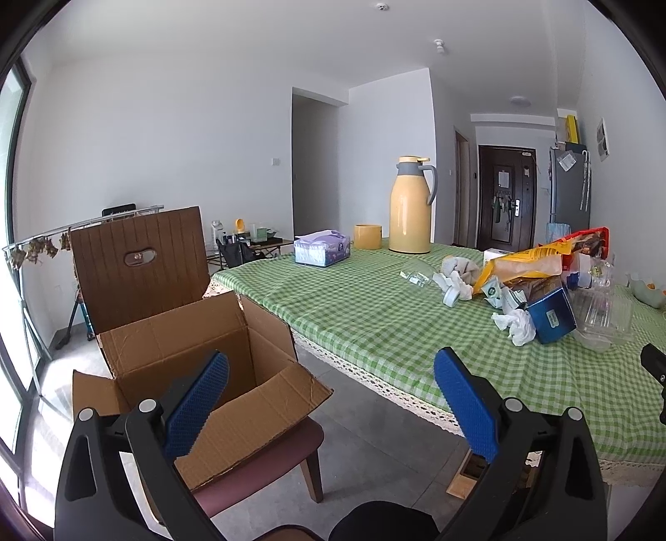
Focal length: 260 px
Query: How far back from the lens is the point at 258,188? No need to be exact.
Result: I'd estimate 2.6 metres.
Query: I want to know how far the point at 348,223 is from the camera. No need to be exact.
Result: That's 3.8 metres.
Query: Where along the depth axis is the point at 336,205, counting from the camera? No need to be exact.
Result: About 3.9 metres from the camera.
